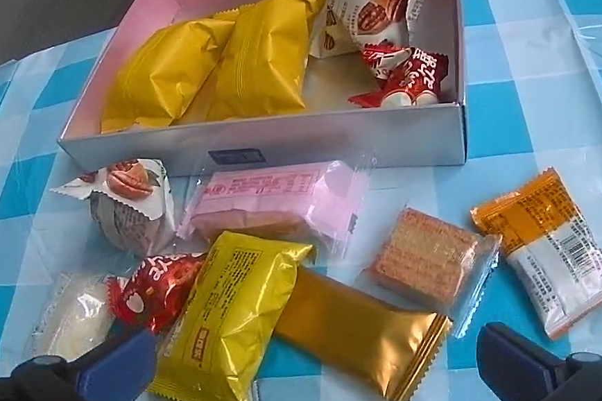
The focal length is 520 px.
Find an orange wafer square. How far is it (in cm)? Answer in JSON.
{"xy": [425, 258], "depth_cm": 22.2}
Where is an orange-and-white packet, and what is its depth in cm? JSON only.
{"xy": [557, 251], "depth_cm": 21.4}
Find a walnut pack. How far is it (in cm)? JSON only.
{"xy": [130, 202], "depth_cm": 24.6}
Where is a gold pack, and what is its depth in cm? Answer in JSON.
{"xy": [363, 334], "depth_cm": 21.6}
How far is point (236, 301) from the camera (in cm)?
21.8
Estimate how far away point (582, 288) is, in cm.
20.5
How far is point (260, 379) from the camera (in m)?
0.233
